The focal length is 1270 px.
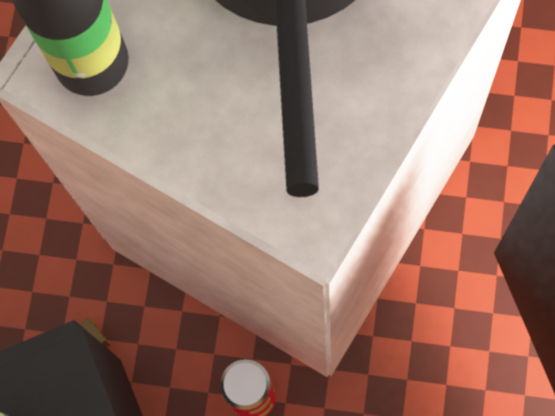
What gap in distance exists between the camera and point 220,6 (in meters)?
1.015

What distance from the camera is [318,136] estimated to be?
0.984 m

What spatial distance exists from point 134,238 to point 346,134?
402 millimetres

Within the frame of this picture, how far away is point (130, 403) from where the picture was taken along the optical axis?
1.405 meters

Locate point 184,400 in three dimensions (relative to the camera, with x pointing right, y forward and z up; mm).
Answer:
(-108, 1476, -223)

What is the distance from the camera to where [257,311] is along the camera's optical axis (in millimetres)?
1298

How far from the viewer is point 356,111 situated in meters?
0.988

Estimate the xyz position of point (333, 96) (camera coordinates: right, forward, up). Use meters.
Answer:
(0.043, 0.992, 0.087)

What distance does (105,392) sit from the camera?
123.5 centimetres

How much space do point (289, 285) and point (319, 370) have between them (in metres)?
0.440

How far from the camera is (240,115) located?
991 mm

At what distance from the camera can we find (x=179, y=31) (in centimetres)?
101.1

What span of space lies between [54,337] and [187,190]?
342 millimetres

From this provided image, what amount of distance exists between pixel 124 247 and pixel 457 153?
395 mm

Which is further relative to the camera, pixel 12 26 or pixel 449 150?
pixel 12 26

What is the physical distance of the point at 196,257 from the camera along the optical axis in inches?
46.77

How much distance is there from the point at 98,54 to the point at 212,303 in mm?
565

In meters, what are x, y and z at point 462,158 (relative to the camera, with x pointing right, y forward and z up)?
(0.223, 1.535, 0.059)

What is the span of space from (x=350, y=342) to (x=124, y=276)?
280 mm
